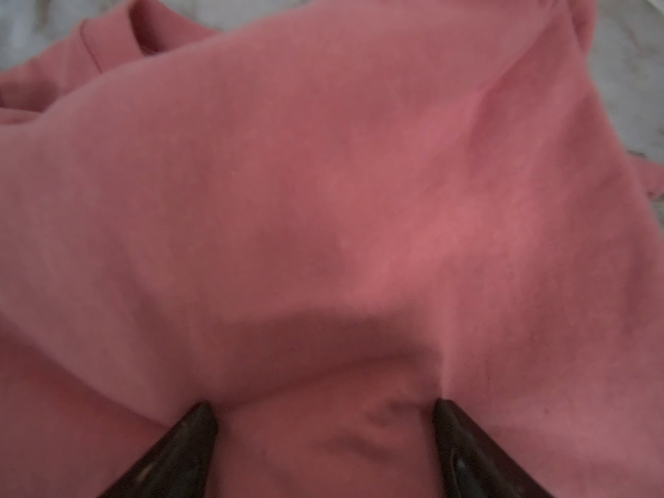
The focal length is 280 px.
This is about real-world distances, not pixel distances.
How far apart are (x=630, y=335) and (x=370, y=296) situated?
8.3 centimetres

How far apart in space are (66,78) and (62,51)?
0.035 feet

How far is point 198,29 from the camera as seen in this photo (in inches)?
4.71

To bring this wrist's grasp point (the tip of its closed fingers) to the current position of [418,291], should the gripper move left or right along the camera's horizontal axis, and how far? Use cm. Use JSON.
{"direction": "right", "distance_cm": 3.1}

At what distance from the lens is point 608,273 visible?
0.092 meters

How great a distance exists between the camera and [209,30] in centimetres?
12.1

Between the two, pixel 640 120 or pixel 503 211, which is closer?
pixel 503 211

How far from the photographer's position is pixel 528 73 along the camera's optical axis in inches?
3.92

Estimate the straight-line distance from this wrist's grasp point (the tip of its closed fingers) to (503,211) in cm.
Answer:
8.9

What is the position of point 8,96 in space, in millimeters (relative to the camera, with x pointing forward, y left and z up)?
(106, 125, 55)

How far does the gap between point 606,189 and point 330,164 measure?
9.0 cm

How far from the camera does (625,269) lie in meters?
0.092

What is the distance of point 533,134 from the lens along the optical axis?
97 mm

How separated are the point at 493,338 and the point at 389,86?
80 mm

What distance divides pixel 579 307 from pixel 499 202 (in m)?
0.040

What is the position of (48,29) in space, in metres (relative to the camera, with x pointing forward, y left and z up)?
(0.121, 0.123, 0.089)

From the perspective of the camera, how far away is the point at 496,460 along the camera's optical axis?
6.5 centimetres

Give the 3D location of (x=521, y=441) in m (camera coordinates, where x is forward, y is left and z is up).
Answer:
(0.087, -0.059, -0.057)

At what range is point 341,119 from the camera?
0.284 ft

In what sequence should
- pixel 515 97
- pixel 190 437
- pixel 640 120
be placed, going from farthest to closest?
pixel 640 120, pixel 515 97, pixel 190 437

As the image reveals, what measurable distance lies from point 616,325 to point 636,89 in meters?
0.114

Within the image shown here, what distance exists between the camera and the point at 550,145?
98 mm

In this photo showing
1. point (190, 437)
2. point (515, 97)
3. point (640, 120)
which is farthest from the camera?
point (640, 120)

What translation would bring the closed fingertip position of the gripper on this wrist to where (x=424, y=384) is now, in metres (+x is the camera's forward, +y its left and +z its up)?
(-0.005, -0.033, 0.015)

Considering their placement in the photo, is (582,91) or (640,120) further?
(640,120)
